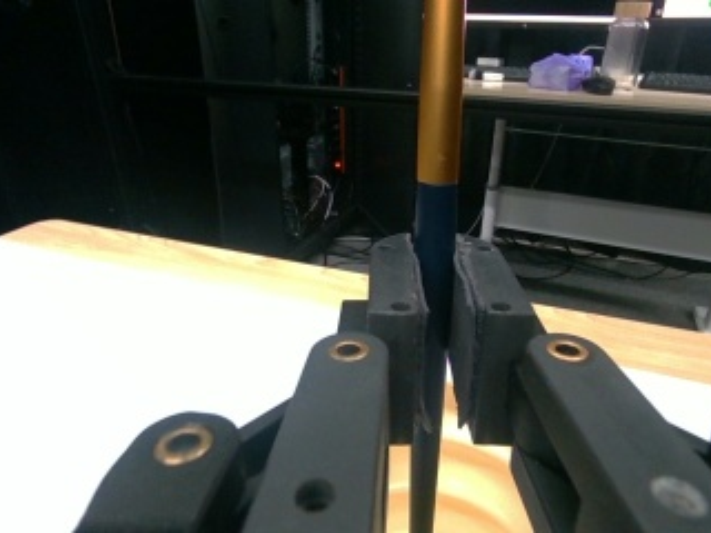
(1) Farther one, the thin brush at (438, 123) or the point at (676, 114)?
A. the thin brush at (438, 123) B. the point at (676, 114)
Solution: B.
